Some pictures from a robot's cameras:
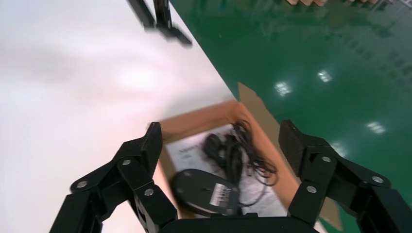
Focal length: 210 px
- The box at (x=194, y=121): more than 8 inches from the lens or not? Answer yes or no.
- Yes.
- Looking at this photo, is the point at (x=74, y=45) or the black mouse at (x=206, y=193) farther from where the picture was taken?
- The point at (x=74, y=45).
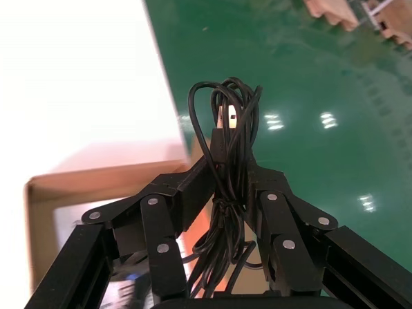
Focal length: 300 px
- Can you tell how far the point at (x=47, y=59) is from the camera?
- 14.8 inches.
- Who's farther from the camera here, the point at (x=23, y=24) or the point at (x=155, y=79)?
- The point at (x=155, y=79).
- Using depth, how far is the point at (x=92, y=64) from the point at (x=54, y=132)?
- 4.7 inches.
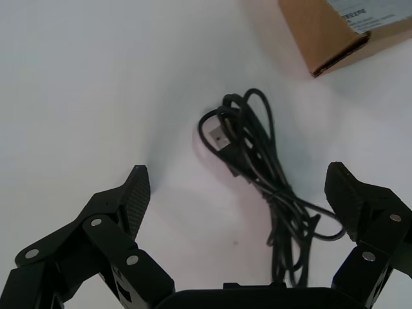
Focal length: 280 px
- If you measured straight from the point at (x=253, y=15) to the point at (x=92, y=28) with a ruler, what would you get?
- 3.9 inches.
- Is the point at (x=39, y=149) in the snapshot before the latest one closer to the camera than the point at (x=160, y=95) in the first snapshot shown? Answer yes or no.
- Yes.
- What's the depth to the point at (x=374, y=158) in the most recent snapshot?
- 7.5 inches.
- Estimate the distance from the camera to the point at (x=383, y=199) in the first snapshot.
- 3.3 inches.
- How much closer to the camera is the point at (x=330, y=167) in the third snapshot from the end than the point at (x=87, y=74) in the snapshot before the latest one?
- 11.9 inches.
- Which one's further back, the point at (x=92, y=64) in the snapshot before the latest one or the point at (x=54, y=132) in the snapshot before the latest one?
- The point at (x=92, y=64) in the snapshot before the latest one.
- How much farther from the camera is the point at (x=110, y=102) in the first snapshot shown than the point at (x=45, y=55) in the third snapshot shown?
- 8.6 inches.
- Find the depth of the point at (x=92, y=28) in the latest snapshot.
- 6.2 inches.
